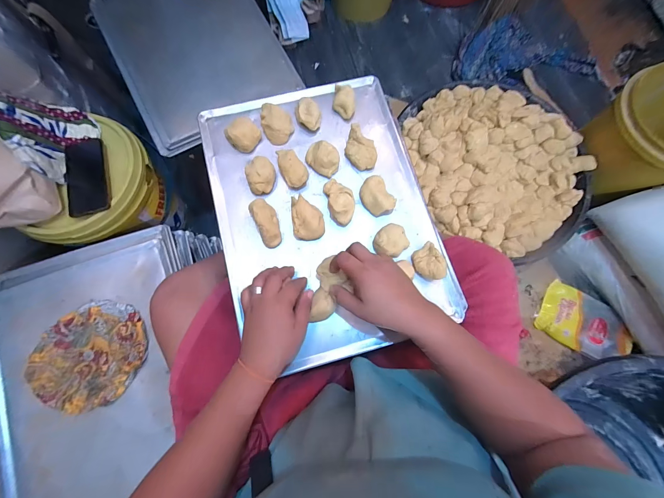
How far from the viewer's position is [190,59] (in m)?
0.632

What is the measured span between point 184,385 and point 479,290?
19.47 inches

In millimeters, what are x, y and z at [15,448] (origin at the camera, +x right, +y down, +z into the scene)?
(-539, 341, 477)

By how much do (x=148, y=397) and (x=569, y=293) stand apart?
3.555 ft

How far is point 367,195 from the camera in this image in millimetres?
441

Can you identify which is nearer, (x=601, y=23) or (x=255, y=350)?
(x=255, y=350)

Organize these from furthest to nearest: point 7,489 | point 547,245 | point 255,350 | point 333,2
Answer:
1. point 333,2
2. point 547,245
3. point 7,489
4. point 255,350

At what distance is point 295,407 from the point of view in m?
0.407

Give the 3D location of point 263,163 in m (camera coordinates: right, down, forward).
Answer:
(-0.109, -0.137, 0.446)

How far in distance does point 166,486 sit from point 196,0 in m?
0.892

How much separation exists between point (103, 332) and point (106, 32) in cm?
64.6

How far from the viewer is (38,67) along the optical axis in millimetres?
542

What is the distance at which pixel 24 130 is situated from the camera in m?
0.506

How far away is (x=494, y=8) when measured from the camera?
3.343 ft

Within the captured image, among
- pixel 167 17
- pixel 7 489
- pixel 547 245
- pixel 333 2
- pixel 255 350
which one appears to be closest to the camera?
pixel 255 350

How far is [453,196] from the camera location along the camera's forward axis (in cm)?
74.7

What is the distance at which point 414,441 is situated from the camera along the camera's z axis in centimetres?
31.0

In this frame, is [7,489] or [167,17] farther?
[167,17]

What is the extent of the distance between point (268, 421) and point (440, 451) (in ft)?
0.729

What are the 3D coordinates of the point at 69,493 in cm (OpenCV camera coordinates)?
(-43.7, 40.8, 46.6)

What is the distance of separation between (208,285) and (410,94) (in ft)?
3.076

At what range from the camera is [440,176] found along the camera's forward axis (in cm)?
78.9

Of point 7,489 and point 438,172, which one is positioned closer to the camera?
point 7,489
